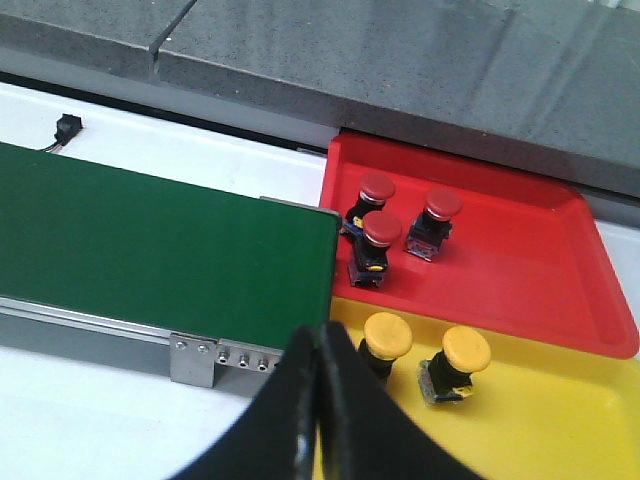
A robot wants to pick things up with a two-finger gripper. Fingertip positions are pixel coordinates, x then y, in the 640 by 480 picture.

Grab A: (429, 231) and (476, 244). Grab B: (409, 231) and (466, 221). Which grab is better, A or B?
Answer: B

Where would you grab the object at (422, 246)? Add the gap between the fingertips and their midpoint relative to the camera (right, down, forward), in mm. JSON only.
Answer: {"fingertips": [[408, 208], [461, 233]], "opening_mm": 59, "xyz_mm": [122, -8, 511]}

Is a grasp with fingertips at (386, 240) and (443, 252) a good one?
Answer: No

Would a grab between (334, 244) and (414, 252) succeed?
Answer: Yes

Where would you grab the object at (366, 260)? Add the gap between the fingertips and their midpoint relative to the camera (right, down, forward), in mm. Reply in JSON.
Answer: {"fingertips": [[345, 244], [404, 250]], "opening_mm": 58, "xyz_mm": [55, 18, 470]}

